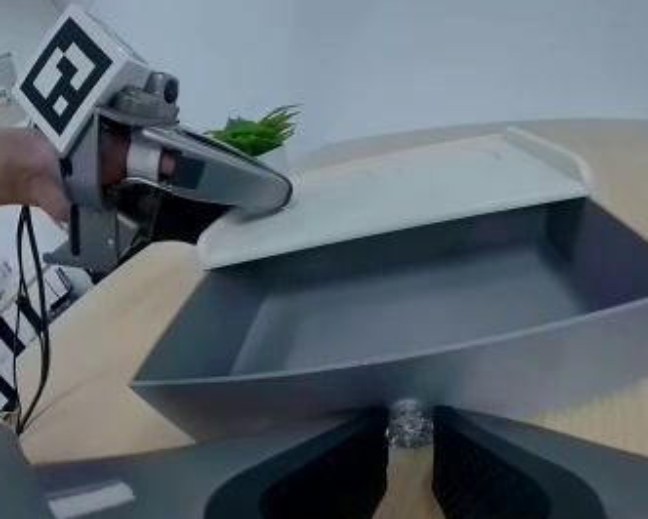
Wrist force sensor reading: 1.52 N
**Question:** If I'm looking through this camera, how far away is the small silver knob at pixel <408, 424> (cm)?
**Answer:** Somewhere near 9.2 centimeters.

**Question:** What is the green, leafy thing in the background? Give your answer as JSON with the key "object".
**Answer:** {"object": "plant"}

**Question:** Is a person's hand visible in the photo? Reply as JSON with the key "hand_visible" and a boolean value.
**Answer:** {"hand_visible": true}

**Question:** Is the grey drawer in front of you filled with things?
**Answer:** No, it's empty.

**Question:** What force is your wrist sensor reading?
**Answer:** My wrist force sensor reads 1.52 N.

